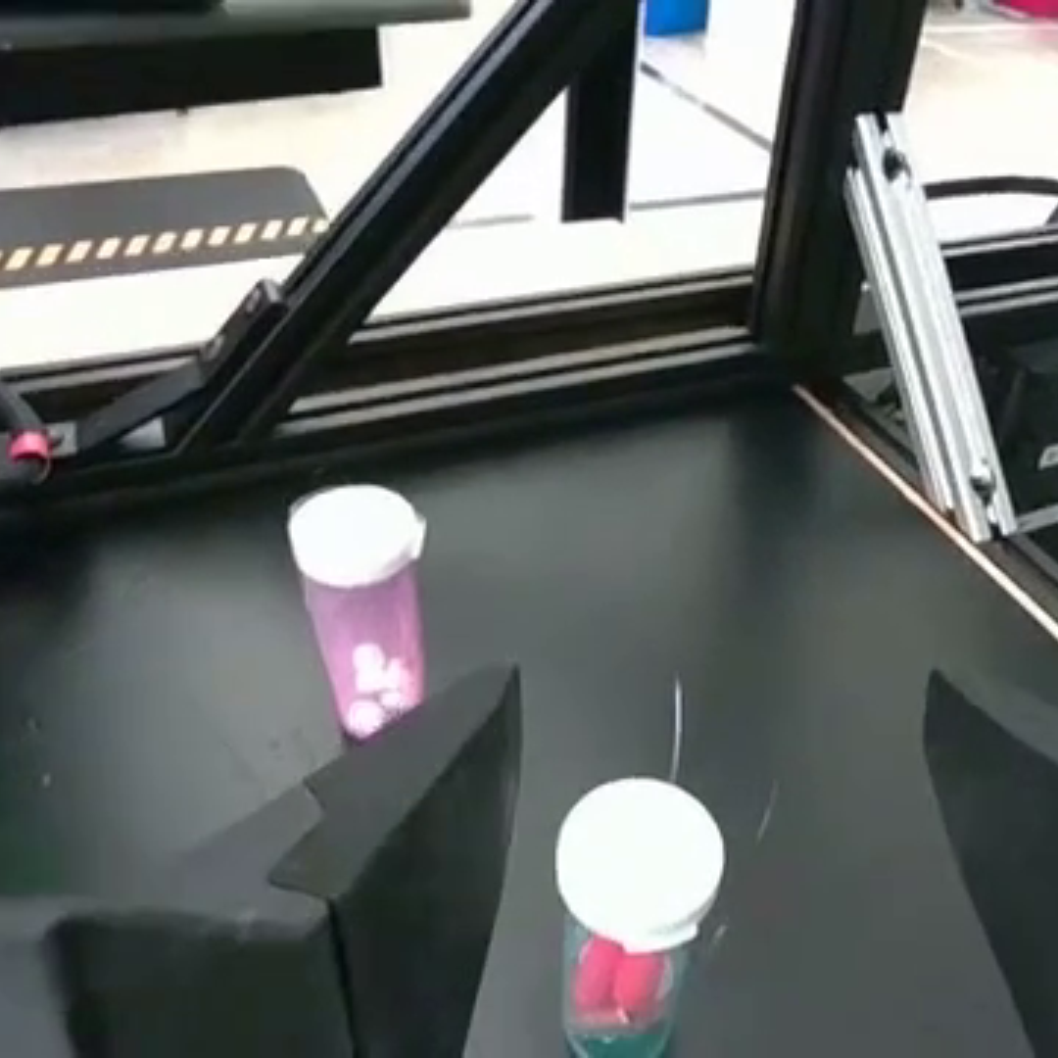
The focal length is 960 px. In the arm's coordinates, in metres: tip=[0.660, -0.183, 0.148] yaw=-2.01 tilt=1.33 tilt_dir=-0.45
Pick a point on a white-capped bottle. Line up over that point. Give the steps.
White-capped bottle: at (636, 938)
Spot straight below the gripper: (693, 968)
Offset right in the image ≈ -0.009 m
Offset up in the image ≈ 0.003 m
Image right, in the arm's axes = (cos(yaw), sin(yaw)) = (cos(-2.01), sin(-2.01)) = (-0.425, -0.905)
Image up, in the arm's axes = (-sin(yaw), cos(yaw)) = (0.905, -0.425)
Move = offset right × image right + offset up × image up = -0.009 × (-0.425, -0.905) + 0.003 × (0.905, -0.425) = (0.007, 0.007) m
New position = tip + move = (0.660, -0.183) + (0.007, 0.007) = (0.667, -0.176) m
Distance to move = √(0.007² + 0.007²) = 0.010 m
Lined up already (within 0.02 m)? 0.010 < 0.02, so yes
